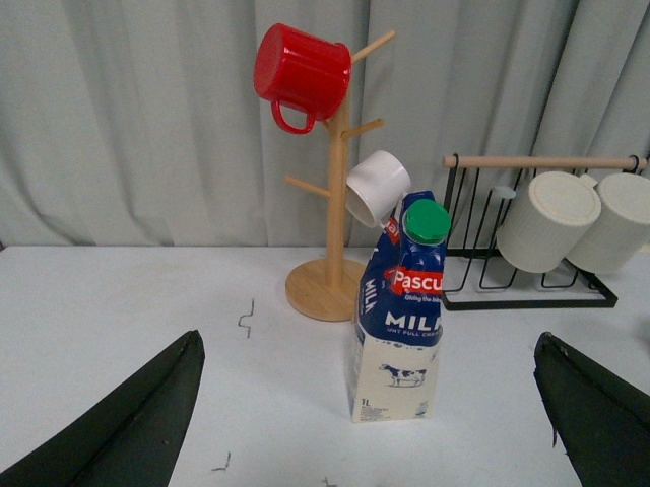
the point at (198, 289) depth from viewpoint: 540mm
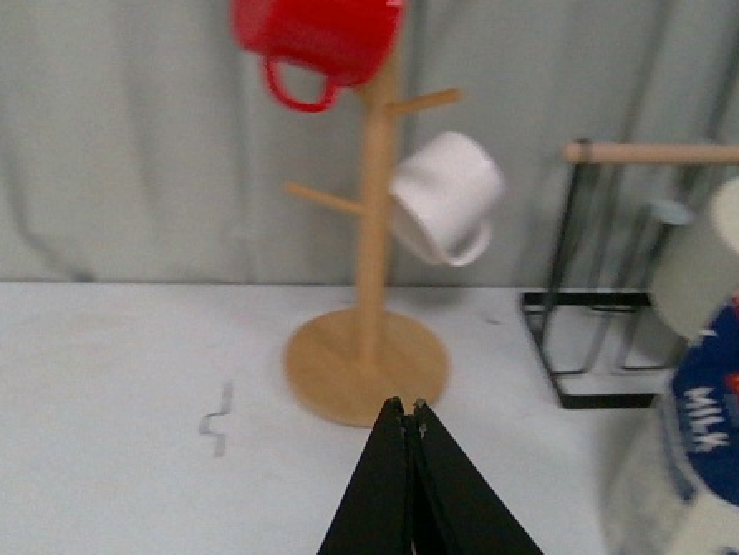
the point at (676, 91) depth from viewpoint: 499mm
